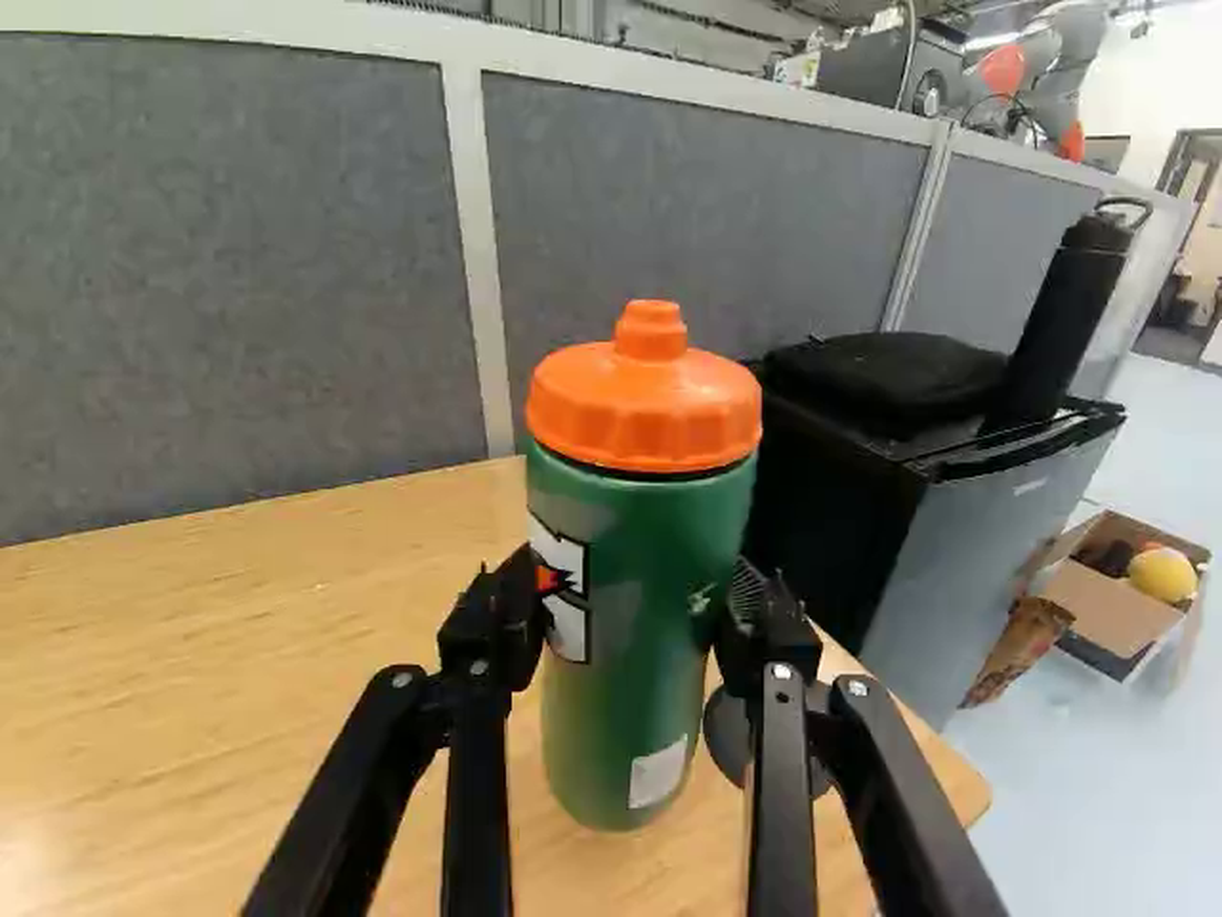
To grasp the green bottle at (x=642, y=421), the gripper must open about 2.3in.
